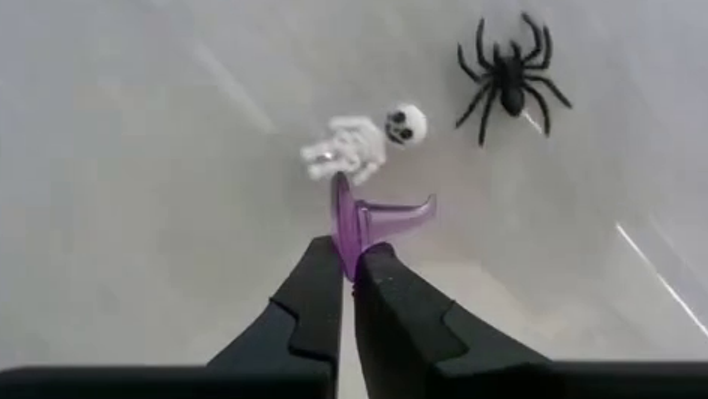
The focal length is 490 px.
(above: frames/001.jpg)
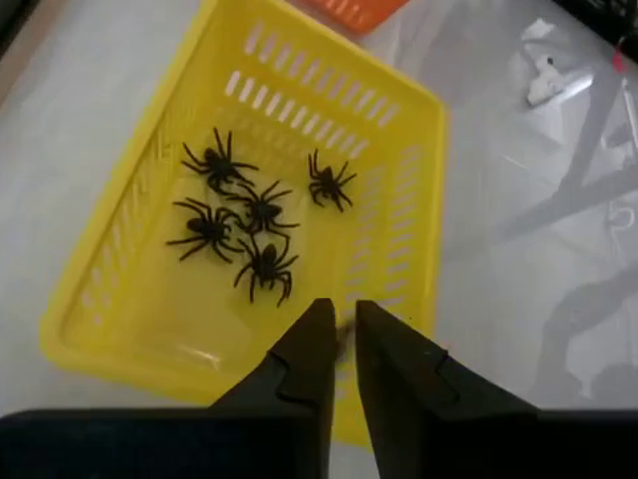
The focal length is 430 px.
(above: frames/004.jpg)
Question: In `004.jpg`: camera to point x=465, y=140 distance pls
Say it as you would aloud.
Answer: Twenty-nine centimetres

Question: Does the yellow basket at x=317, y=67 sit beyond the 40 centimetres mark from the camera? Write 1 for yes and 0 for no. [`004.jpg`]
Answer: 0

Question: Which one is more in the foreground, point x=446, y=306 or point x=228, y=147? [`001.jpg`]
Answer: Point x=446, y=306

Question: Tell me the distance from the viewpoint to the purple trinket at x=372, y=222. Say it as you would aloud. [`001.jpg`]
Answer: Fourteen centimetres

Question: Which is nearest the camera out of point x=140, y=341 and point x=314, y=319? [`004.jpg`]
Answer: Point x=314, y=319

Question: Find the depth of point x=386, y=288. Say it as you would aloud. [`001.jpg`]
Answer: Eight centimetres

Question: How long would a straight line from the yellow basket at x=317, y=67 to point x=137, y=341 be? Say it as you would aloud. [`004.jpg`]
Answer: Thirteen centimetres

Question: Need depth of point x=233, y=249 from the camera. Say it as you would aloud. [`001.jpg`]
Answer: Fifteen centimetres

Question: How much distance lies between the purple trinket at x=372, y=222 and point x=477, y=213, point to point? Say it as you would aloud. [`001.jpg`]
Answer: Three centimetres

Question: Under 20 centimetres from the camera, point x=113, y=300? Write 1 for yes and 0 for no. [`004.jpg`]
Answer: 1

